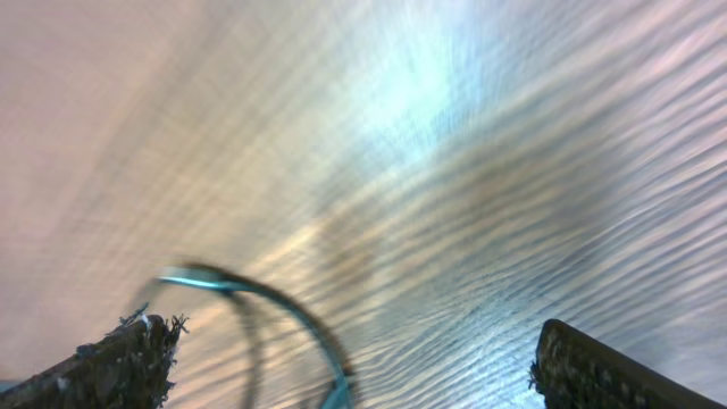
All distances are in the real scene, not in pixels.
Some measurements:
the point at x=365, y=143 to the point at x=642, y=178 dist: 11.1 cm
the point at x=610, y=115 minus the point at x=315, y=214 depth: -4.0 cm
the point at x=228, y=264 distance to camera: 19.9 cm
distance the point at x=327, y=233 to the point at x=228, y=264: 6.1 cm
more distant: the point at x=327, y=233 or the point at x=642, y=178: The point at x=327, y=233
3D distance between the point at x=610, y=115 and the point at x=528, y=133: 3.0 cm
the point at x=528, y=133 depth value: 14.9 cm
